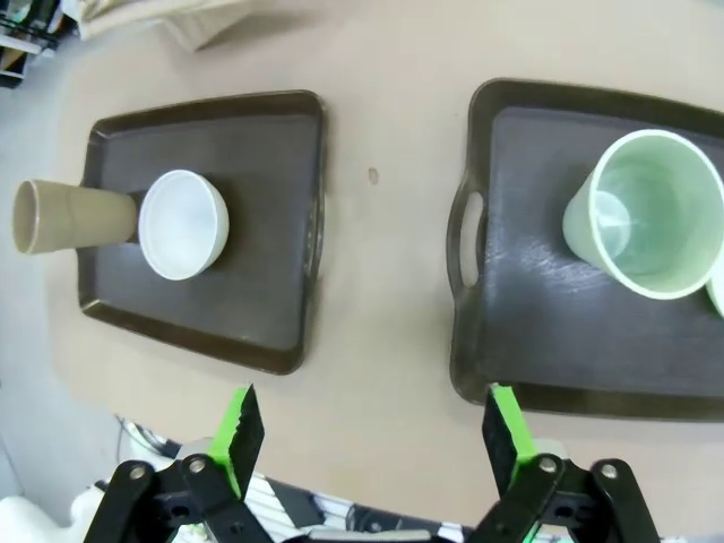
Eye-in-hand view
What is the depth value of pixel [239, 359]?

42.4 cm

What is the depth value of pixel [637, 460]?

32.3 cm

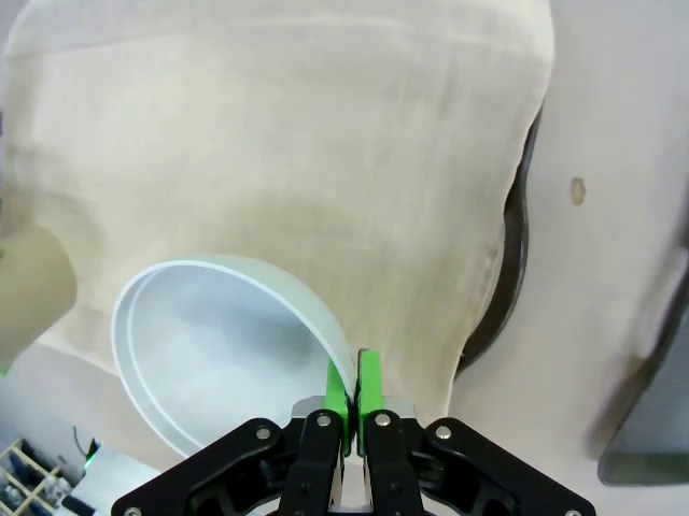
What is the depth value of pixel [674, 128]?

17.3 cm

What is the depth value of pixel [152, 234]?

24.8 cm

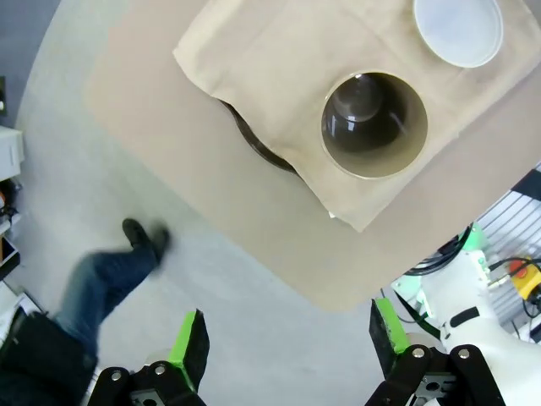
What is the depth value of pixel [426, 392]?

8.5 cm

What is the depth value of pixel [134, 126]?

43.0 cm

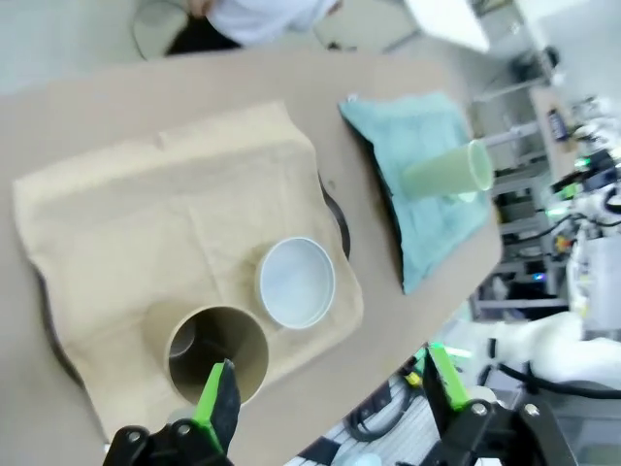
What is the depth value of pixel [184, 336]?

37.1 cm

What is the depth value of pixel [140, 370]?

34.9 cm

